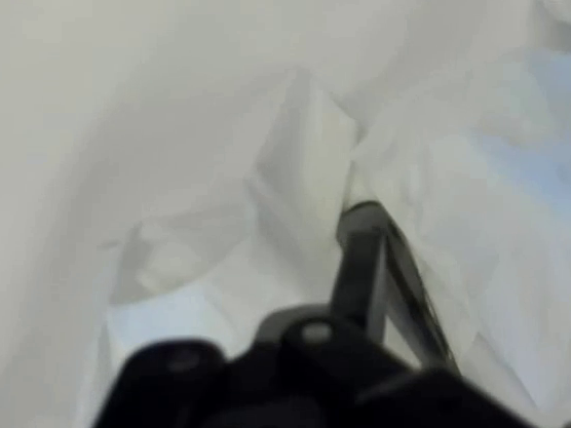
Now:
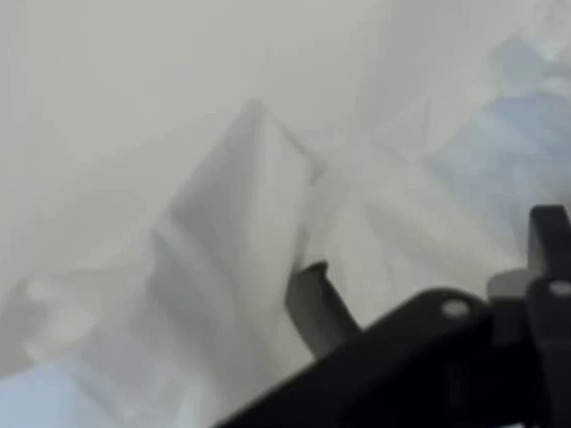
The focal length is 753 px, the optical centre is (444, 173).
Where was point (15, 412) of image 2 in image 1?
[148, 321]
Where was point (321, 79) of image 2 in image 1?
[354, 49]
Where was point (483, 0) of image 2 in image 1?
out of view
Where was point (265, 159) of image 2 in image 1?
[313, 118]
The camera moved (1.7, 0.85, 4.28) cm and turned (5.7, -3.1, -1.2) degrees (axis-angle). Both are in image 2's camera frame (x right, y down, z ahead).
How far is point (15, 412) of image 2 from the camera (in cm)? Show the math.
Match in image 1: (148, 321)
Lens distortion: small
Without the rotation = (148, 321) rotated by (-5.7, 3.1, 1.2) degrees = (184, 391)
Parallax in x = 184 - 15 = 169 px
Pixels from centre = 184 - 444 = -260 px
Depth = (focal length × move right - pixels from centre × move ahead) / parallax = (753 × 1.7 - (-260) × 4.28) / 169 = (1280.1 - (-1112.8)) / 169 = 2392.9 / 169 = 14.2 cm
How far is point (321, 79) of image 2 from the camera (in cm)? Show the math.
Match in image 1: (354, 49)
Lens distortion: small
Without the rotation = (354, 49) rotated by (-5.7, 3.1, 1.2) degrees = (398, 124)
Parallax in x = 398 - 321 = 77 px
Pixels from centre = 398 - 444 = -46 px
Depth = (focal length × move right - pixels from centre × move ahead) / parallax = (753 × 1.7 - (-46) × 4.28) / 77 = (1280.1 - (-196.88)) / 77 = 1476.98 / 77 = 19.2 cm
